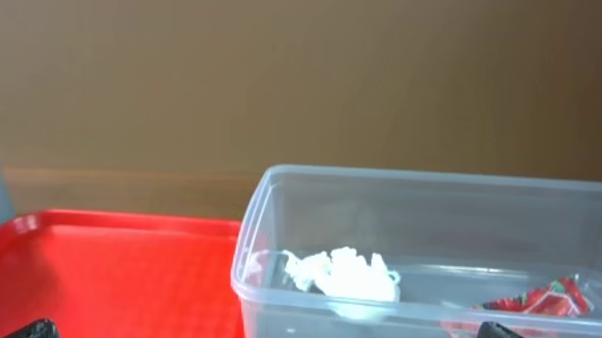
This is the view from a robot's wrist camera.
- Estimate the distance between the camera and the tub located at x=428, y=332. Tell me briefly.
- The tub located at x=428, y=332 sits 23.1 cm from the camera.
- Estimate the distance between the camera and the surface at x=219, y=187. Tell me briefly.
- The surface at x=219, y=187 sits 58.8 cm from the camera.
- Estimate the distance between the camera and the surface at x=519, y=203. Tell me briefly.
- The surface at x=519, y=203 sits 39.1 cm from the camera.
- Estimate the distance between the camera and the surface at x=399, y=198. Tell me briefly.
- The surface at x=399, y=198 sits 39.4 cm from the camera.
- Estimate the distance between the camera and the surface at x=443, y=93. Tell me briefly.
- The surface at x=443, y=93 sits 59.1 cm from the camera.
